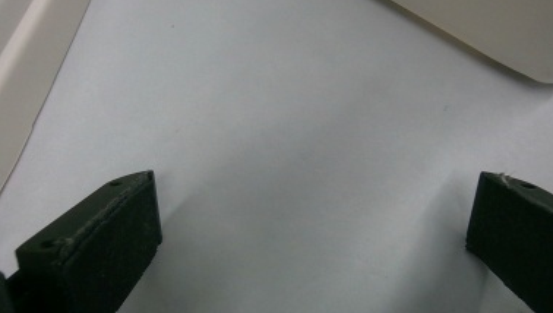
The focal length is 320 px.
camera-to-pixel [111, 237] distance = 6.6 centimetres
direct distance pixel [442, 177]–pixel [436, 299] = 4.0 centimetres
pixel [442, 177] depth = 10.8 centimetres
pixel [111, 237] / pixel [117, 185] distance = 1.6 centimetres
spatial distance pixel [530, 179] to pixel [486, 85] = 4.3 centimetres
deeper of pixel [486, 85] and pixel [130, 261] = pixel [486, 85]
